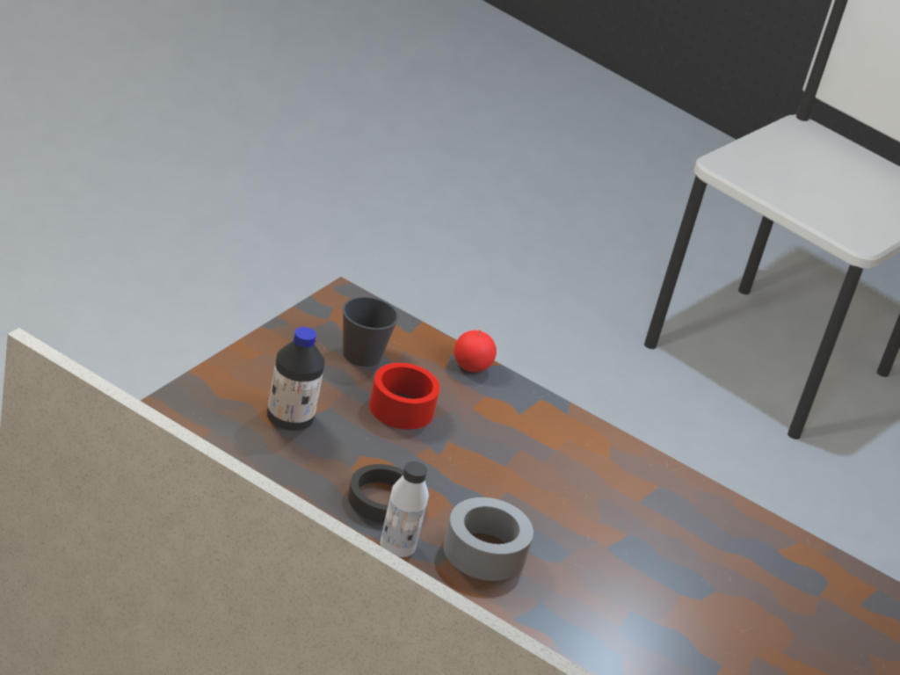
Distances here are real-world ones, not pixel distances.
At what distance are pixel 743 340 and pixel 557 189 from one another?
0.666 metres

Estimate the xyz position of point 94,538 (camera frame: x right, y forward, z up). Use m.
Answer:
(-0.451, 2.466, -0.255)

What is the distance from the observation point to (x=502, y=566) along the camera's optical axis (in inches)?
100.44

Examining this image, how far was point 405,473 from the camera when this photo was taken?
2.507 meters

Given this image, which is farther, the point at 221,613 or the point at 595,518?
the point at 595,518

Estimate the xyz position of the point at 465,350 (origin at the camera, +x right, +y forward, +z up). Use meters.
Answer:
(0.023, 2.910, -0.019)

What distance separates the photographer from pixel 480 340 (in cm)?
291.3

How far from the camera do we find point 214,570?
7.740ft

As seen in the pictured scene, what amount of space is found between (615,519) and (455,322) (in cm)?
148.2

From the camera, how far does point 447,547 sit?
2.578m

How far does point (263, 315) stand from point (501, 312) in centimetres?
53.3

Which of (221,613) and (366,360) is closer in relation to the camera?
(221,613)

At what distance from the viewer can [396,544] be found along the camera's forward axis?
2.554 meters

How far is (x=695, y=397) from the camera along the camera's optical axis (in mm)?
4101

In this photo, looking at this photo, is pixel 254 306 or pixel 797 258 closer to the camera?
pixel 254 306

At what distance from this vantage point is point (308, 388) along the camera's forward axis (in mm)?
2704

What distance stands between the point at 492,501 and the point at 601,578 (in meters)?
0.179
